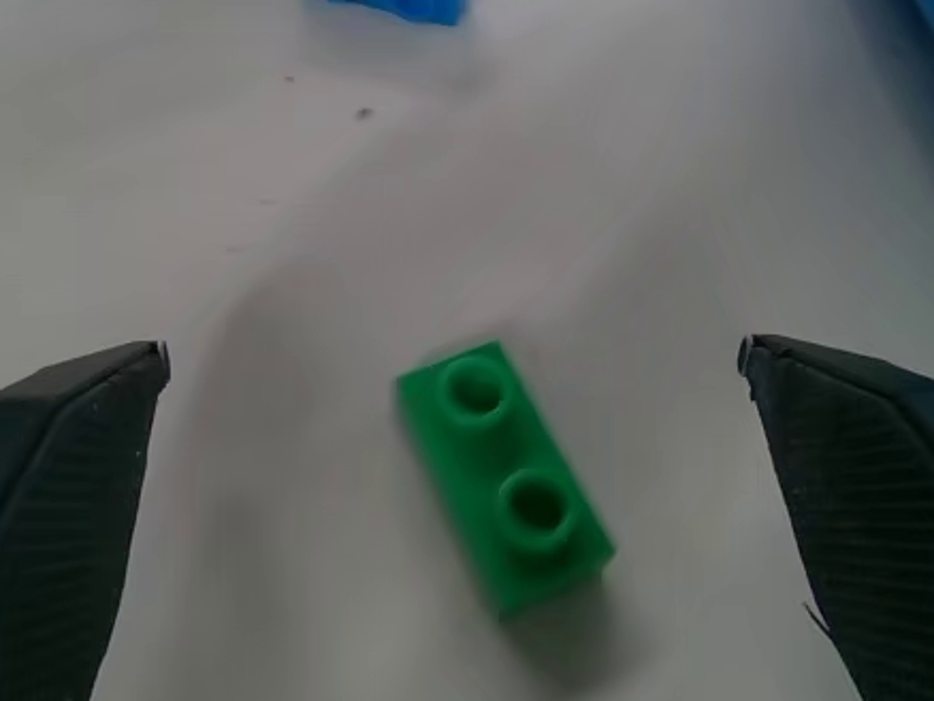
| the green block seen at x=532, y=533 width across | 1.6 cm. |
